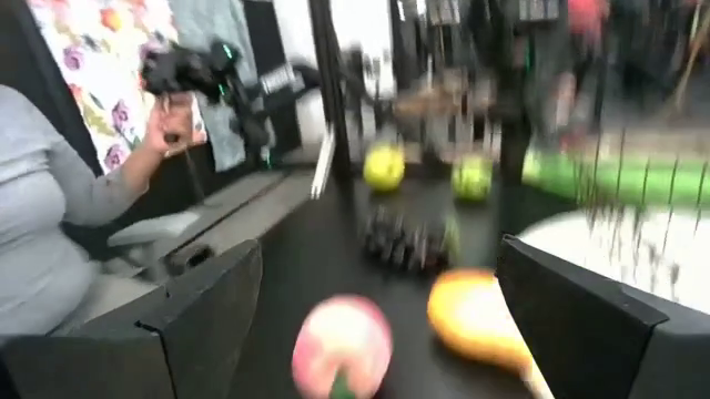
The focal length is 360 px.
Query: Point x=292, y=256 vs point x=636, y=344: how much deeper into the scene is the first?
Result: 42.3 cm
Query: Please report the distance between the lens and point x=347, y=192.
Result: 66.6 cm
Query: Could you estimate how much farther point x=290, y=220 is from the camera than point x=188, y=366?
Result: 52.9 cm
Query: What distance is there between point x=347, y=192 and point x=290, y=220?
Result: 12.7 cm
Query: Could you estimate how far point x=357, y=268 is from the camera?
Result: 43.5 cm
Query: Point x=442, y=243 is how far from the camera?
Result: 41.9 cm
